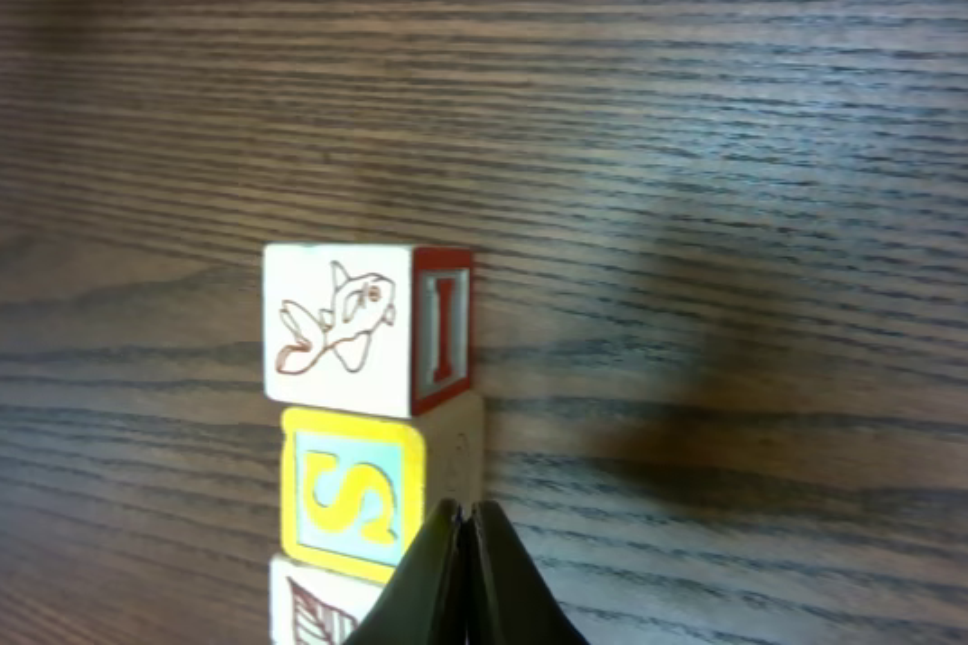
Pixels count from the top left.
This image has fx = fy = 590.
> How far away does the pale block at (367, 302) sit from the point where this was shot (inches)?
4 inches
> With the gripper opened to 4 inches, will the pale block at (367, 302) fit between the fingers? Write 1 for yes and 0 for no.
1
